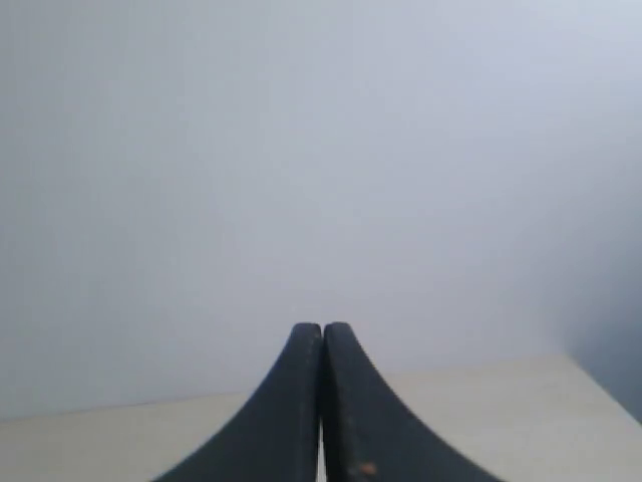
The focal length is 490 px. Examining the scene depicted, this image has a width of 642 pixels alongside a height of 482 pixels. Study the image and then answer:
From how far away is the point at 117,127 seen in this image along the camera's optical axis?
656 mm

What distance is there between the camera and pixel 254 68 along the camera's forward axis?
63.8 centimetres

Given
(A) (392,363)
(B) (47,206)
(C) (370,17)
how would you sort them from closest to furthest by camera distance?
(C) (370,17)
(B) (47,206)
(A) (392,363)

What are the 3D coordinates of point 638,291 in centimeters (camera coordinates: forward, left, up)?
(77.6, -49.6, -10.8)

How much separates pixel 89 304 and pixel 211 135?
314mm

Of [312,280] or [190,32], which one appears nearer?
[190,32]

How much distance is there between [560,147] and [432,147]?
0.177 meters

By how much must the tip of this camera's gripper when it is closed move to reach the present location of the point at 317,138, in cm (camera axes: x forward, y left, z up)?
(55.5, 0.4, 14.9)

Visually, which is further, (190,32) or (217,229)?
(217,229)

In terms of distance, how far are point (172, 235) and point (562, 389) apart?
613 millimetres

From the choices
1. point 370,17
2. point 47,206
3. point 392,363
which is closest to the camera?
point 370,17

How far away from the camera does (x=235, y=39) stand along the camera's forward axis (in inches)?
24.52

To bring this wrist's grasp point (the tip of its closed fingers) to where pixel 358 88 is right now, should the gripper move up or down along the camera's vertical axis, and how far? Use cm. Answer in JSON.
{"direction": "up", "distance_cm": 20.9}

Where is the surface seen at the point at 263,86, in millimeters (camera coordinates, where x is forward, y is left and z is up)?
(647, 73, 176)

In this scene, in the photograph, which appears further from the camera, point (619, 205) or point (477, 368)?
point (477, 368)

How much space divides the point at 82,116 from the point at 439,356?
2.072ft

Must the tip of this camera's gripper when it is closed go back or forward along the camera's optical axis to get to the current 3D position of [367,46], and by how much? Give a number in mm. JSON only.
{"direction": "forward", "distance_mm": 510}

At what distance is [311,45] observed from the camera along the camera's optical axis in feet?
2.061

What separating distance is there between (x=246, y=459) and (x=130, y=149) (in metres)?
0.663

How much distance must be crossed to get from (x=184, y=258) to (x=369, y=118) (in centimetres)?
33.3

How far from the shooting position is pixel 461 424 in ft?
2.216

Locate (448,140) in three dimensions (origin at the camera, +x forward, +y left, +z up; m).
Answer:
(0.683, -0.178, 0.113)

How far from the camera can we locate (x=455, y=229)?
731mm

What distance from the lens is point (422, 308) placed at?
77.2 cm

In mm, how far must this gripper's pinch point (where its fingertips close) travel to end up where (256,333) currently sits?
675

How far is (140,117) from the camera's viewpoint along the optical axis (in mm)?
654

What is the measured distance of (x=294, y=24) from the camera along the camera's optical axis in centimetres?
61.7
